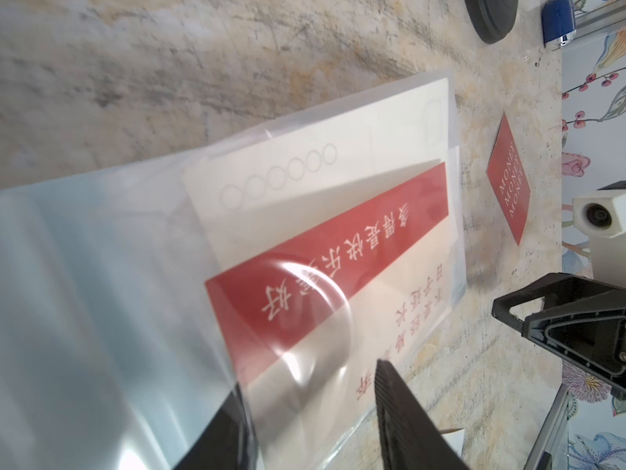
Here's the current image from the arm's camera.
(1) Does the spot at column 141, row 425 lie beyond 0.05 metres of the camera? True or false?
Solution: true
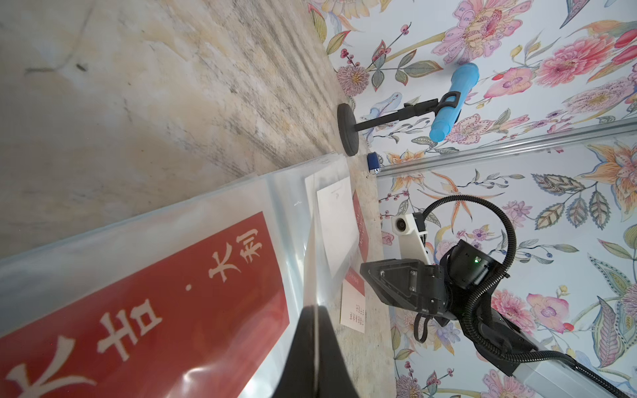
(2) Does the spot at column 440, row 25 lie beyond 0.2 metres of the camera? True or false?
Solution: true
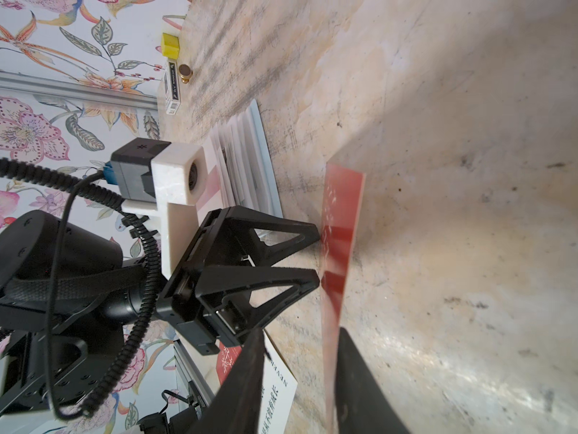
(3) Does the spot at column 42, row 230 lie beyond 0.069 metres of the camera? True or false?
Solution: true
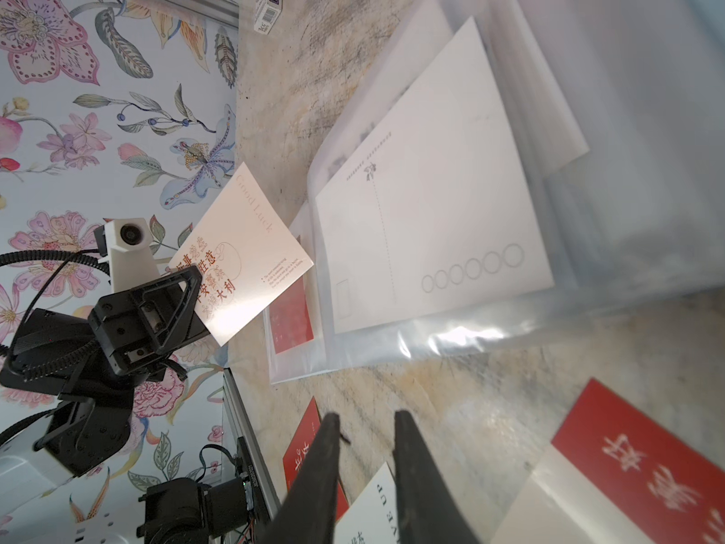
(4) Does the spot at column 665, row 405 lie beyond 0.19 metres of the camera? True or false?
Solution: false
